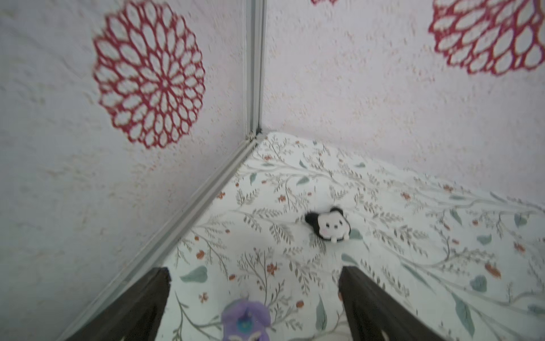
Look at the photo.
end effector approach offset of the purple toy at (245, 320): 1.1 in
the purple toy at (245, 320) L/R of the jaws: Left
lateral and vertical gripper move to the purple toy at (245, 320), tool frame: 0.4 in to the left, 3.7 in down
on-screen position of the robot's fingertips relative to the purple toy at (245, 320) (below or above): Above
